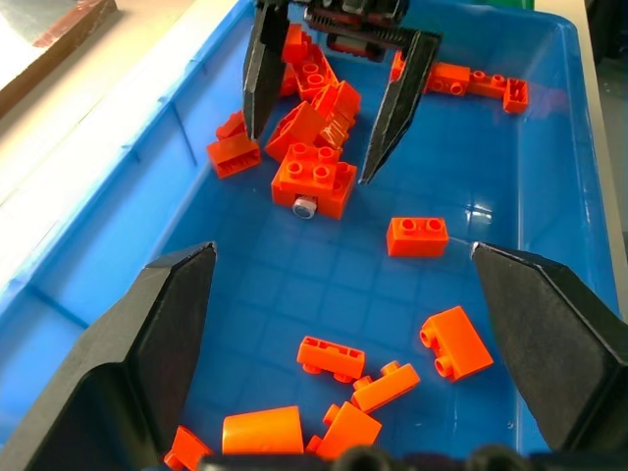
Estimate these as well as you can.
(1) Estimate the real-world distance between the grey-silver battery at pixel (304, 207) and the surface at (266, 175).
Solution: 4.4 cm
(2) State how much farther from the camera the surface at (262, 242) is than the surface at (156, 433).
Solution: 15.9 cm
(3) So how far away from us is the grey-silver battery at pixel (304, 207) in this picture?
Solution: 22.4 cm
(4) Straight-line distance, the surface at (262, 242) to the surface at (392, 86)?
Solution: 10.9 cm
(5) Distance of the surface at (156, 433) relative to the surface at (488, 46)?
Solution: 32.6 cm
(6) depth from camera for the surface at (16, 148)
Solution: 26.4 cm
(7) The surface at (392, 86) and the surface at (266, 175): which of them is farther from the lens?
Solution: the surface at (266, 175)
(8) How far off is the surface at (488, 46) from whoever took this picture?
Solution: 28.9 cm
